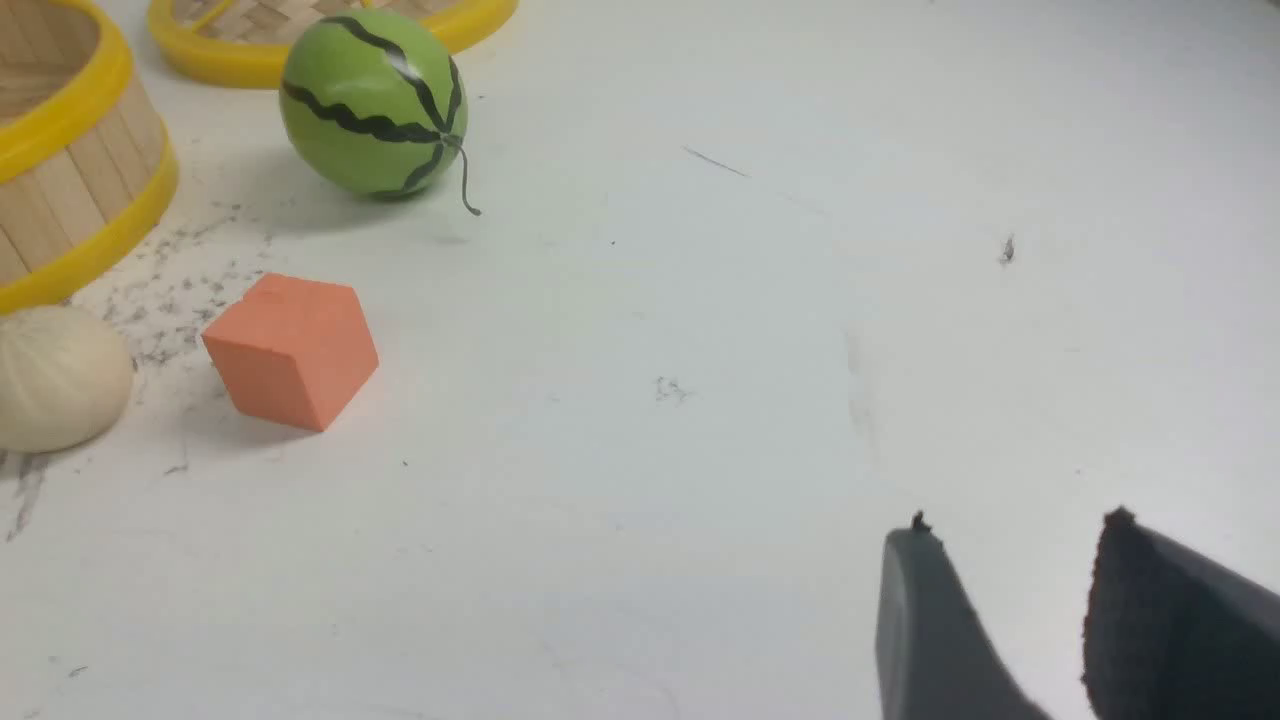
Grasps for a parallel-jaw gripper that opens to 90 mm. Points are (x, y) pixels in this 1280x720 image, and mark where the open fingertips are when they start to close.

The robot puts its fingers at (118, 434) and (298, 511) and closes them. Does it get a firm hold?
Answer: No

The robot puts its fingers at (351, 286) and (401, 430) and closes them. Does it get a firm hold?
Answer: No

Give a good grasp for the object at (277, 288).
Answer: [[201, 360], [361, 437]]

